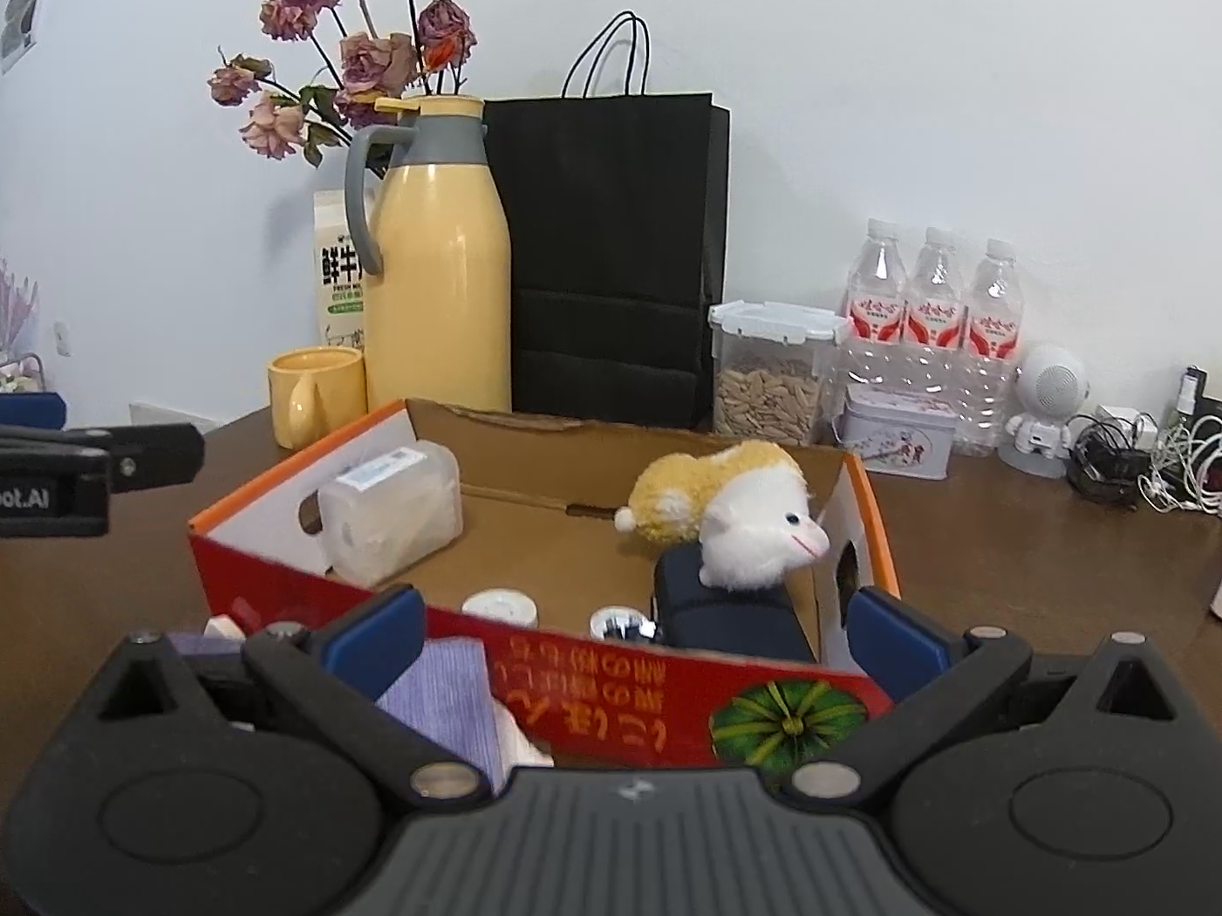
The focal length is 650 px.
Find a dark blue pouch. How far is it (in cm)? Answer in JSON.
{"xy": [730, 615], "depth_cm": 30.3}
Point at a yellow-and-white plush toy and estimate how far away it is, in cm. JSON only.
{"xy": [734, 506], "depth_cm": 30.8}
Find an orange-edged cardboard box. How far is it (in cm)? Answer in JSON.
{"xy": [638, 689], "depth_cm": 22.6}
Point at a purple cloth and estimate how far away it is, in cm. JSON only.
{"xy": [455, 698], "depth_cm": 20.4}
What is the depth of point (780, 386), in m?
0.57
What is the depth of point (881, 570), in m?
0.27
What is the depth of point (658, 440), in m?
0.43
